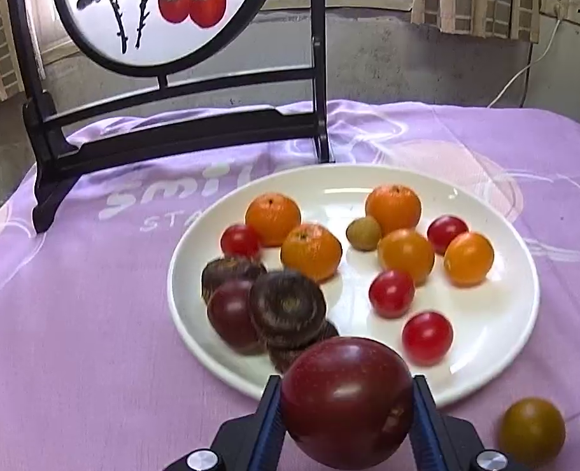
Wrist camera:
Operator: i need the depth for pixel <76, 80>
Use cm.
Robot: approx. 94.9 centimeters
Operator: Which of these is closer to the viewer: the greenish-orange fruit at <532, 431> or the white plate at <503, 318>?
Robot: the greenish-orange fruit
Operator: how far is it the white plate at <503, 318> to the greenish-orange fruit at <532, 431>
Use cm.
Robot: approx. 9.0 centimeters
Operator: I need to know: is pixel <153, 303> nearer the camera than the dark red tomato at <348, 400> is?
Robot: no
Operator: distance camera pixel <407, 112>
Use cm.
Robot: approx. 51.2 centimeters
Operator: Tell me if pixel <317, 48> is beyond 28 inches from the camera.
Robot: no
